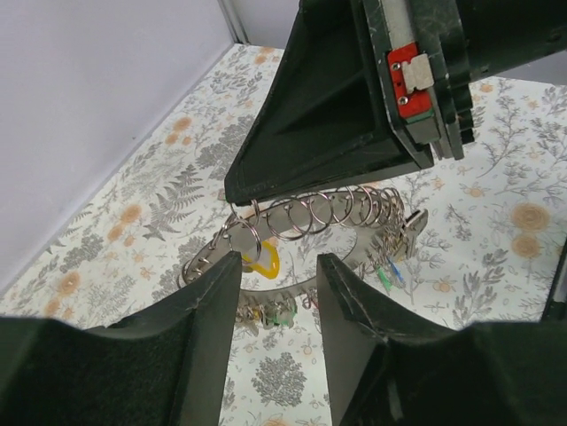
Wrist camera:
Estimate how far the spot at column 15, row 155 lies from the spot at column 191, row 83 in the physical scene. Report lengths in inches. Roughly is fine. Taking depth into account, the spot at column 191, row 83 and the spot at column 15, row 155 are 15 in apart.
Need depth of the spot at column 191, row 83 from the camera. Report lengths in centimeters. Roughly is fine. In this image, the depth of the spot at column 191, row 83 is roughly 77 cm.
